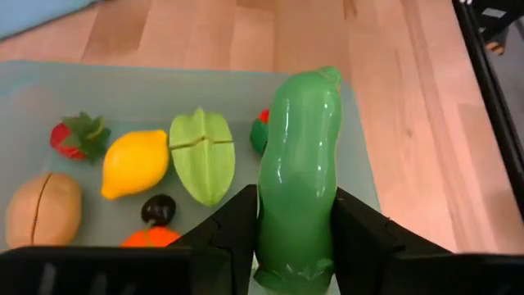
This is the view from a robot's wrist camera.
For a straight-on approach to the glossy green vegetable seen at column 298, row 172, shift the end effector 0.0 inches to the right and 0.8 inches up.
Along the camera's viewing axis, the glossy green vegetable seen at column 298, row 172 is 3.3 inches out.
